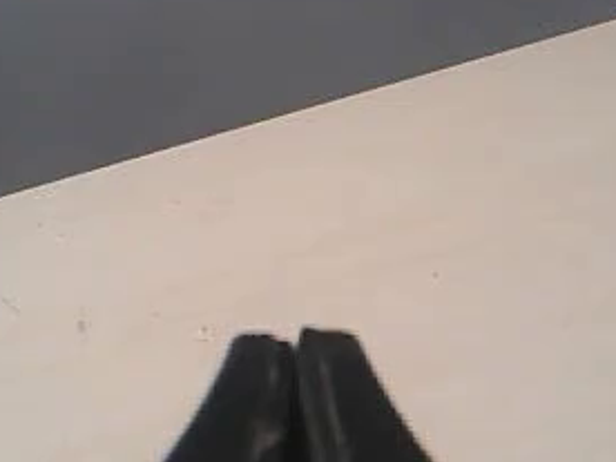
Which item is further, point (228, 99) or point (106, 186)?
point (228, 99)

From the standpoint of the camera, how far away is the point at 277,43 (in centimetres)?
93.9

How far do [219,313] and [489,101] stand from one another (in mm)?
229

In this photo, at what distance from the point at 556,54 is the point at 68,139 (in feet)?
1.449

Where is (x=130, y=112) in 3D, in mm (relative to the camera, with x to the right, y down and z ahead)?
(-153, -102, 940)

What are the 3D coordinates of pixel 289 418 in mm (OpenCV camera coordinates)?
(-2, 16, 97)

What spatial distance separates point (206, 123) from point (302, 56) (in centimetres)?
10.3

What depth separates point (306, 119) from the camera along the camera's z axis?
69.0cm

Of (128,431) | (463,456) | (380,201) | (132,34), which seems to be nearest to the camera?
(463,456)

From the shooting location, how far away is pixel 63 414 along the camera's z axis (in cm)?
49.0

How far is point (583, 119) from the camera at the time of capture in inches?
24.05

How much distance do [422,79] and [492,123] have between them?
87mm

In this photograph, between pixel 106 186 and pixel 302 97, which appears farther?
pixel 302 97

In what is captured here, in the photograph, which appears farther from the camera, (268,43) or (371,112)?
(268,43)

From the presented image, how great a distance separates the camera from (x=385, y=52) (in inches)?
38.01

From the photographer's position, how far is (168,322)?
20.91 inches

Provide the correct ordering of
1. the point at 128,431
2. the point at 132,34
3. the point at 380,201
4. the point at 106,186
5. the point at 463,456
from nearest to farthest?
the point at 463,456, the point at 128,431, the point at 380,201, the point at 106,186, the point at 132,34

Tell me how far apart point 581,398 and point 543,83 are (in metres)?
0.279

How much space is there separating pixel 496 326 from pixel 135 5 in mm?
529

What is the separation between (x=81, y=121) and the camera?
3.063ft

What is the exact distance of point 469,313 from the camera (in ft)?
1.591

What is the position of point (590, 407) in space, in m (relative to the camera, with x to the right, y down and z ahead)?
(0.105, 0.065, 0.422)

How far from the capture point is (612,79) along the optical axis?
645mm
